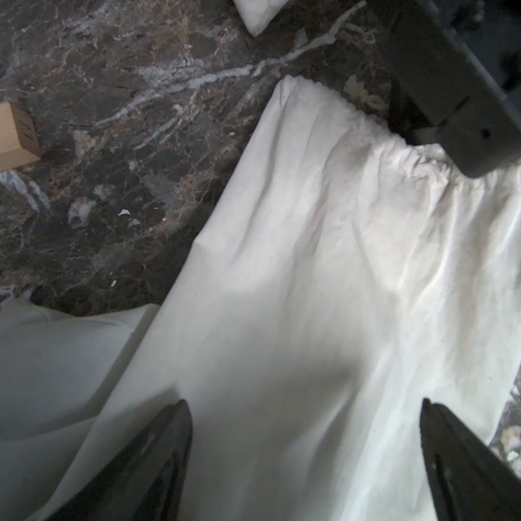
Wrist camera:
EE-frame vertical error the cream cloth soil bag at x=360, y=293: 0.7 inches up.
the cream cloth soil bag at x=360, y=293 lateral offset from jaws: 0.9 inches right.
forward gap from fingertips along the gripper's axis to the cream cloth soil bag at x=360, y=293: 1.5 inches.
